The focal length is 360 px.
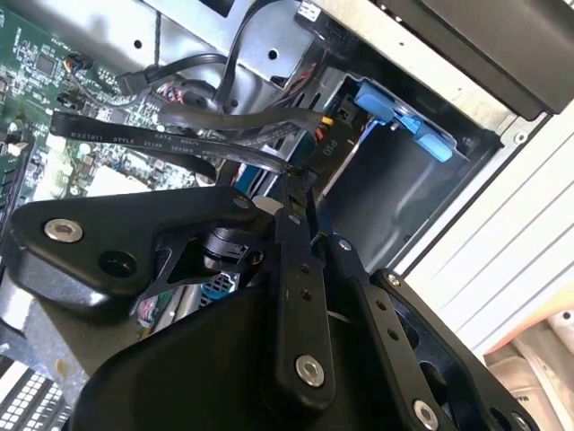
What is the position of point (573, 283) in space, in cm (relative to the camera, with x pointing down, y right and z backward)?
(9.3, 39.1, -47.8)

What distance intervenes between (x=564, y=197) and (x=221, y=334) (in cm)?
38.6

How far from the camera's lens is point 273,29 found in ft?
0.593

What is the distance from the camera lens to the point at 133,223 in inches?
3.15

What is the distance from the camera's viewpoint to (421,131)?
0.484 ft

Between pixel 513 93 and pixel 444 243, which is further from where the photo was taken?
pixel 444 243

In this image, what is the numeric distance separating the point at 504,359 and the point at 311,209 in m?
0.638

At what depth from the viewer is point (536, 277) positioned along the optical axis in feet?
1.247

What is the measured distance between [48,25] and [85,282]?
28.0cm

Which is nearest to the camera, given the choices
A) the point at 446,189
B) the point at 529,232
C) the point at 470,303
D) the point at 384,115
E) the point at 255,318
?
the point at 255,318

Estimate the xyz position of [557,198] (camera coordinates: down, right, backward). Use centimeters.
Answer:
(-1.5, 26.0, -33.6)

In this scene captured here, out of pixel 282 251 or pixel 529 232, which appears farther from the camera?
pixel 529 232

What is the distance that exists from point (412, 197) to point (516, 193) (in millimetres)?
205

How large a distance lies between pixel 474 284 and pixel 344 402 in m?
0.369

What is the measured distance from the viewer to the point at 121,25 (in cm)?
25.8

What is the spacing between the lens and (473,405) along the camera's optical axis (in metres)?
0.078

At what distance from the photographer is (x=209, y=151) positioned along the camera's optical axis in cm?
14.9

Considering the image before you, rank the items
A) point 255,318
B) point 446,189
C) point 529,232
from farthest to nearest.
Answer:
point 529,232, point 446,189, point 255,318

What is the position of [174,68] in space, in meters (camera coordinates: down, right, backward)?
(-0.102, -0.078, -0.248)

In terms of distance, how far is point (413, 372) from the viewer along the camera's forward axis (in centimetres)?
7.3

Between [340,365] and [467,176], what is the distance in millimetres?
113

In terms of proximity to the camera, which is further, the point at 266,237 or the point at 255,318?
the point at 266,237

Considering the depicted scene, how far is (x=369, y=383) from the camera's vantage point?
73mm
